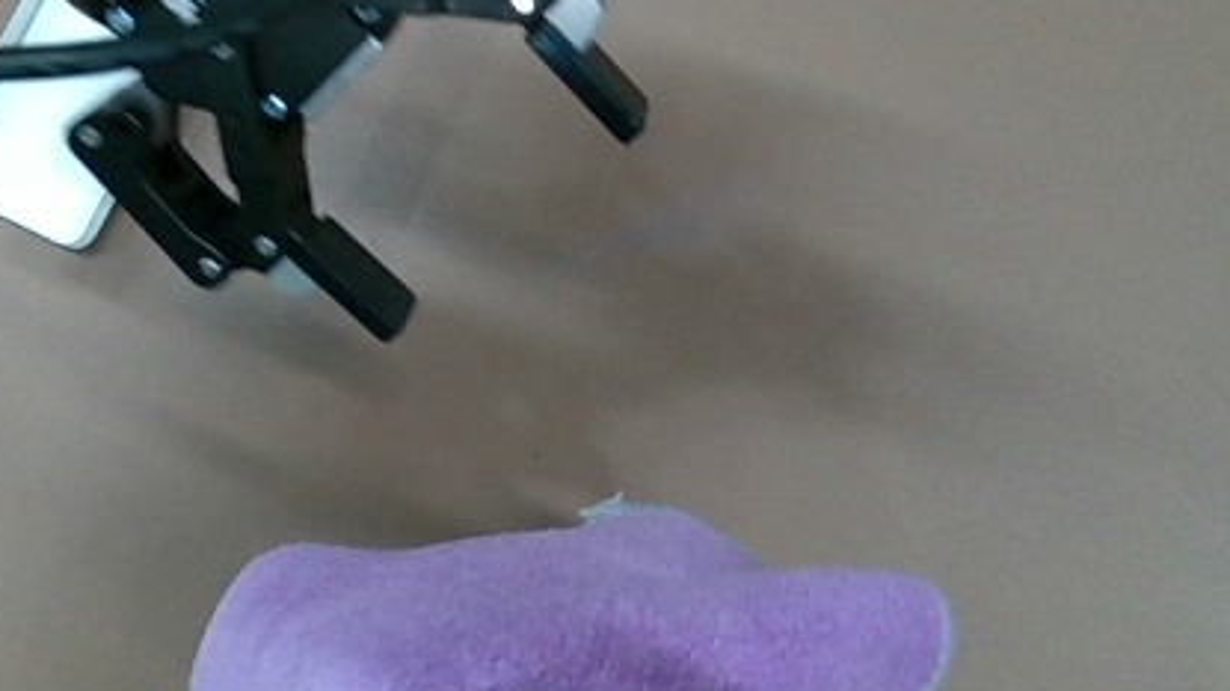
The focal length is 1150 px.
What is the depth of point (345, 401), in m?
0.489
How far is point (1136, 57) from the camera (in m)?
0.433
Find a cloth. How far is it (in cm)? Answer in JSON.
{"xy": [632, 615], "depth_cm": 16.6}
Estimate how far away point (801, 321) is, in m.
0.444
